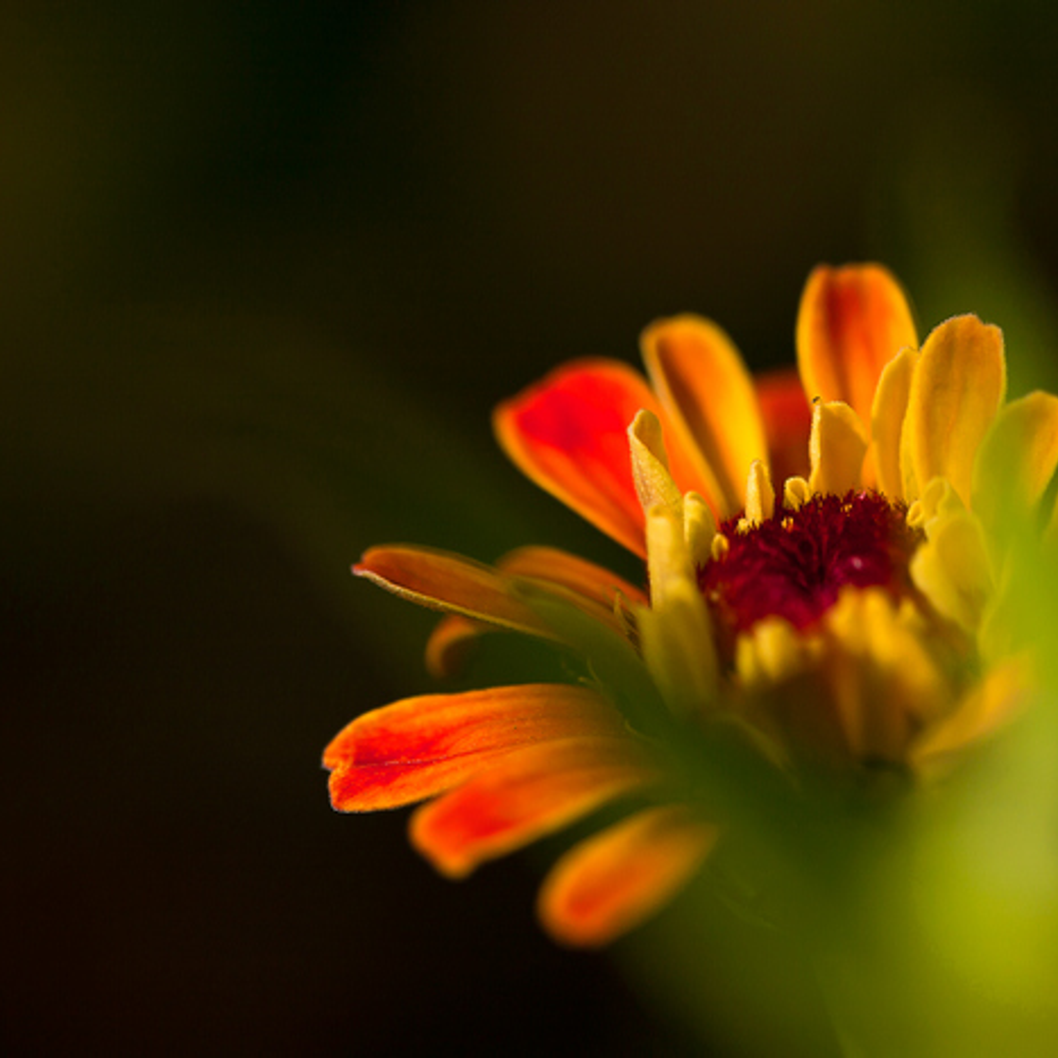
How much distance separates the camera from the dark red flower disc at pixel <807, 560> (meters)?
About 0.120 m.
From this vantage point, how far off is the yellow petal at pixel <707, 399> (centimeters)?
13.2 cm, roughly.
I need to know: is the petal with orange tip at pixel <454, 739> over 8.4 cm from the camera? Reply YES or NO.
YES
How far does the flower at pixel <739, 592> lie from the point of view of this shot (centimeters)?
It's roughly 11.8 cm from the lens.
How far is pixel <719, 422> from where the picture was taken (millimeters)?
Roughly 133 mm.
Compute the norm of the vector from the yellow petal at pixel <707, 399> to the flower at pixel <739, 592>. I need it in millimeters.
Approximately 19 mm.
